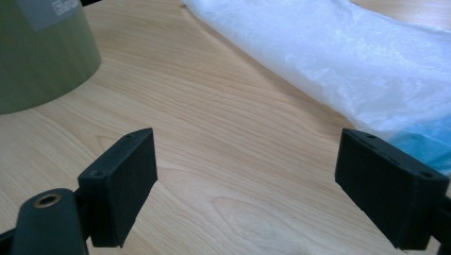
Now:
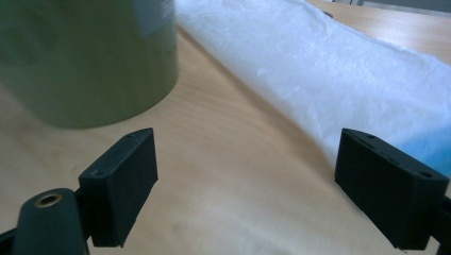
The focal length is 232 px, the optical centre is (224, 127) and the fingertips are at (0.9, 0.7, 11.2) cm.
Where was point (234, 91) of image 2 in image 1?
[261, 79]
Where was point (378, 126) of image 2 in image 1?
[413, 104]
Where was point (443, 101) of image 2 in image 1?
out of view
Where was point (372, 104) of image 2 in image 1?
[406, 83]
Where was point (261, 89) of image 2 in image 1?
[289, 72]
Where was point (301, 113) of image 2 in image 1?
[332, 91]
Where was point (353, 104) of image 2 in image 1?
[386, 83]
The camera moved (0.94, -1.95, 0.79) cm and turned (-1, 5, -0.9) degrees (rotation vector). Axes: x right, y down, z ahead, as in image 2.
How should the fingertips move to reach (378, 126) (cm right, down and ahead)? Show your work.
Same point in image 1: (413, 104)
Lens distortion: small
With the camera's turn undone = (413, 104) rotated by (1, -5, 0.9) degrees = (382, 104)
Shift in y = 104 - 126 = -22 px
Pixels from centre = 104 - 127 = -23 px
Depth = (focal length · move down - pixels from centre · move ahead) / shift = (232 · (-1.95) - (-23) · 0.79) / (-22) = (-452.4 - (-18.17)) / (-22) = -434.23 / (-22) = 19.7 cm
Right of the camera = (x - centre x) · depth / focal length = (378 - 224) · 19.7 / 232 = 13.1 cm
Down from the camera = (y - centre y) · depth / focal length = (126 - 127) · 19.7 / 232 = -0.1 cm
Offset = (right, down, depth) - fingertips = (13.1, -0.1, 19.7) - (0.9, 0.7, 11.2) = (12.2, -0.8, 8.5) cm
Would the fingertips close on that exact spot? no
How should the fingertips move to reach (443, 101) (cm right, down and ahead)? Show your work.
Same point in image 1: out of view, so can't triangulate
Depth by eye ≈ 21.7 cm
Right of the camera = (x - centre x) · depth / focal length = (443 - 224) · 21.7 / 232 = 20.5 cm
Down from the camera = (y - centre y) · depth / focal length = (101 - 127) · 21.7 / 232 = -2.4 cm
Offset = (right, down, depth) - fingertips = (20.5, -2.4, 21.7) - (0.9, 0.7, 11.2) = (19.6, -3.1, 10.5) cm
Would the fingertips close on that exact spot? no
